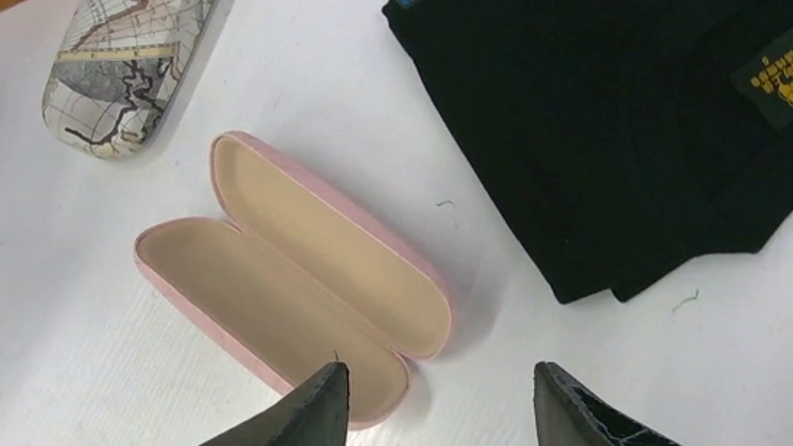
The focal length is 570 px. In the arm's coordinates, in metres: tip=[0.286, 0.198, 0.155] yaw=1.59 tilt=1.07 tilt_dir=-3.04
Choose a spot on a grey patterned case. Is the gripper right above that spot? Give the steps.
Grey patterned case: pixel (145, 9)
Where the gripper would land: (485, 391)
Error right in the picture ≈ -0.186 m
Error up in the picture ≈ 0.214 m
Picture right, in the arm's axes = (cos(yaw), sin(yaw)) = (cos(1.59), sin(1.59)) = (-0.019, 1.000)
Picture up, in the arm's axes = (-sin(yaw), cos(yaw)) = (-1.000, -0.019)
Move = error right · picture right + error up · picture up = -0.186 · (-0.019, 1.000) + 0.214 · (-1.000, -0.019) = (-0.210, -0.190) m
Goal = tip + move = (0.286, 0.198) + (-0.210, -0.190) = (0.076, 0.008) m
Distance to move = √((-0.210)² + (-0.190)²) = 0.283 m
Lined up (within 0.02 m)? 0.283 ≥ 0.02, so no
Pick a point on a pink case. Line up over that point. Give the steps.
Pink case: pixel (301, 284)
Where the gripper would land: (485, 391)
Error right in the picture ≈ -0.101 m
Error up in the picture ≈ 0.059 m
Picture right, in the arm's axes = (cos(yaw), sin(yaw)) = (cos(1.59), sin(1.59)) = (-0.019, 1.000)
Picture up, in the arm's axes = (-sin(yaw), cos(yaw)) = (-1.000, -0.019)
Move = error right · picture right + error up · picture up = -0.101 · (-0.019, 1.000) + 0.059 · (-1.000, -0.019) = (-0.057, -0.102) m
Goal = tip + move = (0.286, 0.198) + (-0.057, -0.102) = (0.229, 0.096) m
Distance to move = √((-0.057)² + (-0.102)²) = 0.117 m
Lined up before moving (within 0.02 m)? 0.117 ≥ 0.02, so no
